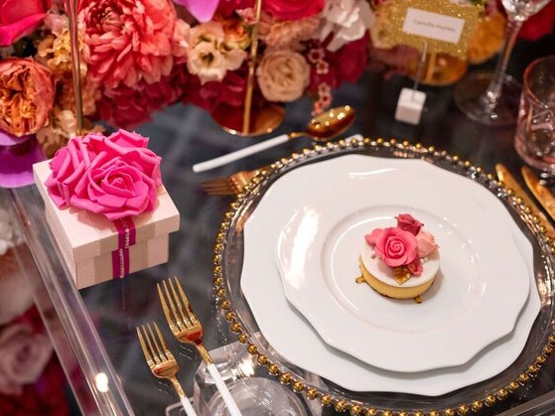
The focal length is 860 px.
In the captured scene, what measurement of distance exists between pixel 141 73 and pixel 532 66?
0.58m

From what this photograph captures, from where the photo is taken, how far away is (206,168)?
1.19 meters

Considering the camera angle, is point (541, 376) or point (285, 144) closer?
point (541, 376)

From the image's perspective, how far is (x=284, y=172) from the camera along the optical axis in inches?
44.3

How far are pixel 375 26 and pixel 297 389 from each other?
0.61m

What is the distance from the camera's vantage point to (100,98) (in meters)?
1.19

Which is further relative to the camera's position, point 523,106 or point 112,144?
point 523,106

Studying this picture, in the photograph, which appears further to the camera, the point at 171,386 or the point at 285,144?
the point at 285,144

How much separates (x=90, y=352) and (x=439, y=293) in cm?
42

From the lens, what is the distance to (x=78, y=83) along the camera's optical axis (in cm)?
107

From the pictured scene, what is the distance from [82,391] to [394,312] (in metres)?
0.40

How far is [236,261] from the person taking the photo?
1.02 m

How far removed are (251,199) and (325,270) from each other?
0.15 metres

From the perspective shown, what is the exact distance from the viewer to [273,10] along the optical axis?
1.16 meters

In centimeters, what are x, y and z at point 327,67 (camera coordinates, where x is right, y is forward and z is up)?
(7, 127, 21)

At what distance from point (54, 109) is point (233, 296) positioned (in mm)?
373

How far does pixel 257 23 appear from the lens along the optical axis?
1169 mm

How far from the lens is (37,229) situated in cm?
113

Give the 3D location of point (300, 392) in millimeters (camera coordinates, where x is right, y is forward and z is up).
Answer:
(25, 938, -202)

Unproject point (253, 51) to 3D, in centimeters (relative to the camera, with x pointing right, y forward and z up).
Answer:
(-3, 120, 22)

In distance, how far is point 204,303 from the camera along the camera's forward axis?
3.40 feet
